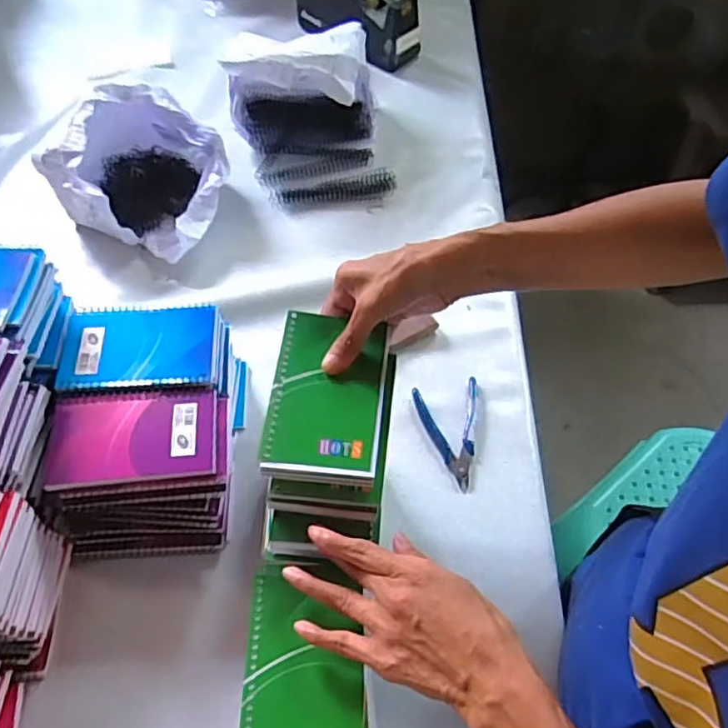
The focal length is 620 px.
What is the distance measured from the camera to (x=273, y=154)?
2.934 ft

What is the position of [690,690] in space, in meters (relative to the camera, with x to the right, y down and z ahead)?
(0.165, 0.164, 0.297)

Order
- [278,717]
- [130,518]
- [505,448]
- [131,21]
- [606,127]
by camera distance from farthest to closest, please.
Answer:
1. [606,127]
2. [131,21]
3. [505,448]
4. [130,518]
5. [278,717]

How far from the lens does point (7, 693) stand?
48.8cm

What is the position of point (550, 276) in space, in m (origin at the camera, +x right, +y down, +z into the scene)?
(0.138, -0.064, 0.461)

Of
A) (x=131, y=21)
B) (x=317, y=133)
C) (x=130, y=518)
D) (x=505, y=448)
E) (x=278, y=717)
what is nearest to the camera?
(x=278, y=717)

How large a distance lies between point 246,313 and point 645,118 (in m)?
1.596

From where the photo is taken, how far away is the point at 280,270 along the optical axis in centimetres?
78.4

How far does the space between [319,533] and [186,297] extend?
41.4 cm

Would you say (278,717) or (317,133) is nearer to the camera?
(278,717)

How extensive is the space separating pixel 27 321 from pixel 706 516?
0.516 m

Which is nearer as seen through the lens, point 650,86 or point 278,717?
point 278,717

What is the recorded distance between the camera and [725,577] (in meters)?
0.273

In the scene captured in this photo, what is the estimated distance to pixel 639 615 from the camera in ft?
1.077

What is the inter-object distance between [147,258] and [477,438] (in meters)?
0.459

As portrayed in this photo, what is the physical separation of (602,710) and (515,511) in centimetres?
23.8

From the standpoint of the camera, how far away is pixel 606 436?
5.105 ft

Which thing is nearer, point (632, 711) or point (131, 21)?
point (632, 711)

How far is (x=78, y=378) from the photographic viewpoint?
547mm

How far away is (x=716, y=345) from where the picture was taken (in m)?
1.680

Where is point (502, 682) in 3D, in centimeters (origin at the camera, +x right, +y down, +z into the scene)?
(7.8, 17.8, 33.4)

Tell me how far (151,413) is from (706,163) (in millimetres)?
2008

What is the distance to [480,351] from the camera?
70.8 cm
